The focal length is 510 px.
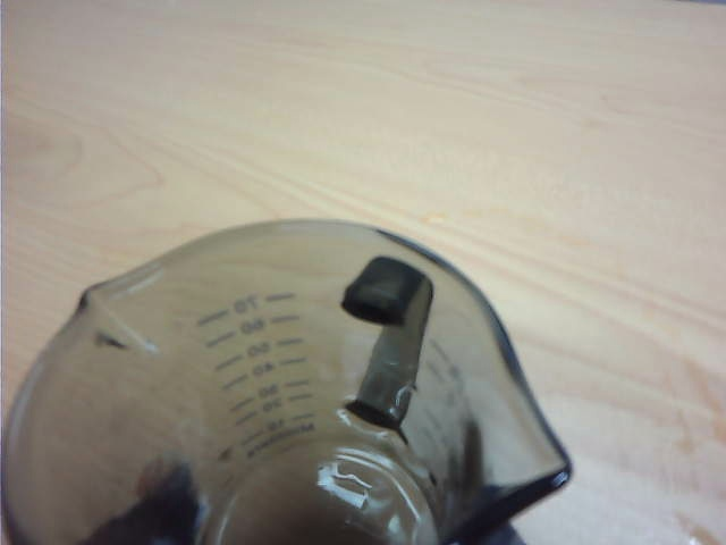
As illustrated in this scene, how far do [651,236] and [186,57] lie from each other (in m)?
0.336

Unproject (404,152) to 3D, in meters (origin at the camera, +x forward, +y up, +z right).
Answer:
(0.257, 0.059, 0.017)

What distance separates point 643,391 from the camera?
14.8cm

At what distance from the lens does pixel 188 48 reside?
1.301 ft

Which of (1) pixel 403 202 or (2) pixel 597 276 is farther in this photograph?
(1) pixel 403 202

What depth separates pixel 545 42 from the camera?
357 mm

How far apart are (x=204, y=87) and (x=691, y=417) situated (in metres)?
0.317

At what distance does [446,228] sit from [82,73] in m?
0.312

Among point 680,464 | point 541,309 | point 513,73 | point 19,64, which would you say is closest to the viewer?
point 680,464

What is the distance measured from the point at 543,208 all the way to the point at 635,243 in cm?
3.8

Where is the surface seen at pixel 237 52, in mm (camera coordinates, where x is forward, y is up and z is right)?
(383, 161, -97)

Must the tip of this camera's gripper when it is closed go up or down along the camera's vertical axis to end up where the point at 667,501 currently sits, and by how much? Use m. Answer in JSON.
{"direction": "down", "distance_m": 0.018}

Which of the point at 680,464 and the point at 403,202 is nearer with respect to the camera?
the point at 680,464

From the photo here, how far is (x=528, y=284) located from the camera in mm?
183

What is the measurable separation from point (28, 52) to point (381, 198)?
36.8cm

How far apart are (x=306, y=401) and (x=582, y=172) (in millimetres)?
172

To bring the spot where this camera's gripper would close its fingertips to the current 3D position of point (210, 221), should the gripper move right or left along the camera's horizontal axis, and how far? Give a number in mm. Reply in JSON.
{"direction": "left", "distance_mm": 60}

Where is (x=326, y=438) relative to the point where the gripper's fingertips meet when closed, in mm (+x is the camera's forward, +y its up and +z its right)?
(31, -4, -2)

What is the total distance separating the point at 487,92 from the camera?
30.4cm

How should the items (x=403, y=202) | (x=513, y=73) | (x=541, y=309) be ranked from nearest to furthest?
(x=541, y=309), (x=403, y=202), (x=513, y=73)

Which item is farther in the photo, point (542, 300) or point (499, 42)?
point (499, 42)

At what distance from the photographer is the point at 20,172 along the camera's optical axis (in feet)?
0.876

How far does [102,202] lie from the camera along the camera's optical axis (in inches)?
9.45

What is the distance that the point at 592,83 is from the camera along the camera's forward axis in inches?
11.94

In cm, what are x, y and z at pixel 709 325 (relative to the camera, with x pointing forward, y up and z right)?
(16.4, -1.7, 10.8)

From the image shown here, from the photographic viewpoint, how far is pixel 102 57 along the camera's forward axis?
0.393m

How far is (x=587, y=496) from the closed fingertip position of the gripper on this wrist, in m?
0.072
